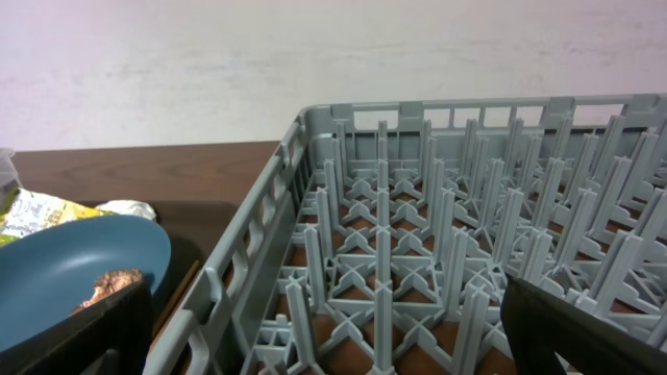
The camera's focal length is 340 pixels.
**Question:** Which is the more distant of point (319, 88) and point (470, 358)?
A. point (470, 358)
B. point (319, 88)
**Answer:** B

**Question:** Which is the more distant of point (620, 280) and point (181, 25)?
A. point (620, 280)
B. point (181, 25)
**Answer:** B

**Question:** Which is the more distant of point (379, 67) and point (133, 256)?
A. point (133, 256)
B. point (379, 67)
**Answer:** B

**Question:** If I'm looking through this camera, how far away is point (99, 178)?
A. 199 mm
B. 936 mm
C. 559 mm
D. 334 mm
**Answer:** C

